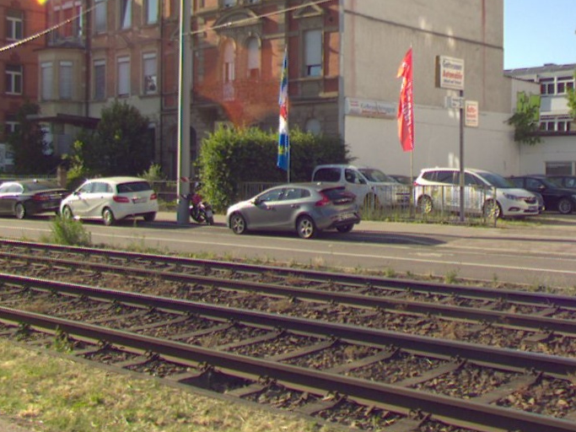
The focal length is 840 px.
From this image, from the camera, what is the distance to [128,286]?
448 inches

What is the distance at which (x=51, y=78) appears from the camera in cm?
4887

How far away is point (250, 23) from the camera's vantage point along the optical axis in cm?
3886

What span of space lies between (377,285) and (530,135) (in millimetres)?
37344

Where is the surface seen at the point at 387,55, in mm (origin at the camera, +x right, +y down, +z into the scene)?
(4594, -7162, 37932)

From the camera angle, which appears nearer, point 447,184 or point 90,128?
point 447,184

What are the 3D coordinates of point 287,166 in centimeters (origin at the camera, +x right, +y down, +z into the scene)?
(1, -170, 2983)

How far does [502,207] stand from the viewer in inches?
1055

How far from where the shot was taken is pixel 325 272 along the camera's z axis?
42.3 ft

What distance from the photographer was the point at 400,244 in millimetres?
21361

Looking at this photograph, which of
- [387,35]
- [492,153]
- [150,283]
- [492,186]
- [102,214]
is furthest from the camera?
[492,153]

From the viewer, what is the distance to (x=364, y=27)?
36.7m

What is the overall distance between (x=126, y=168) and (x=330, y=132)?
1239cm

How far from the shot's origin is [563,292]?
10.4 metres

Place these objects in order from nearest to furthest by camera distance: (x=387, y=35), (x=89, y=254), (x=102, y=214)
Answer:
(x=89, y=254), (x=102, y=214), (x=387, y=35)

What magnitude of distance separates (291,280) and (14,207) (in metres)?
24.0

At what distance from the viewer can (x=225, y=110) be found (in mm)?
39147

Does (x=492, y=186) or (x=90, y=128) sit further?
(x=90, y=128)

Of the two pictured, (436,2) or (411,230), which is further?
(436,2)

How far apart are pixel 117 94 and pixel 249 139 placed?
17486 millimetres

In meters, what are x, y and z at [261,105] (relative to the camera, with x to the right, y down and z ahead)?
(-1.18, -4.93, 38.21)

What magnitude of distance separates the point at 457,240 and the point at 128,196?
474 inches

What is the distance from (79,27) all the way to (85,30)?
49cm
